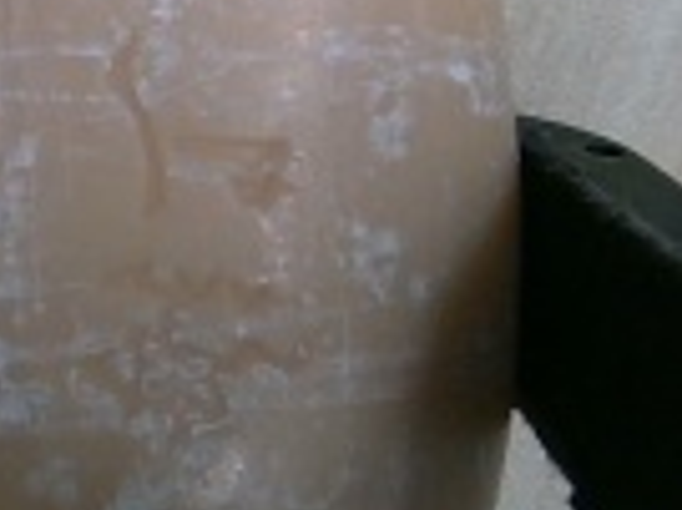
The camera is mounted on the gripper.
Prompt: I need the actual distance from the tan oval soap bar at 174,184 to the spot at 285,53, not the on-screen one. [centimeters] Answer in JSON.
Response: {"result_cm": 1}

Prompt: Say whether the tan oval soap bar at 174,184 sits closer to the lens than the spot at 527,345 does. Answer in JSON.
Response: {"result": true}

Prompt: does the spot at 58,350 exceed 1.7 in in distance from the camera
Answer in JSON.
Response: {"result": true}

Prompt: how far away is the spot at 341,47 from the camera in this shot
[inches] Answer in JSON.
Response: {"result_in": 3}

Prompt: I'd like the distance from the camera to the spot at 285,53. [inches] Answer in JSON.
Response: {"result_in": 3}

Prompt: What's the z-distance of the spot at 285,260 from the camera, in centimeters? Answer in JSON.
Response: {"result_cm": 7}

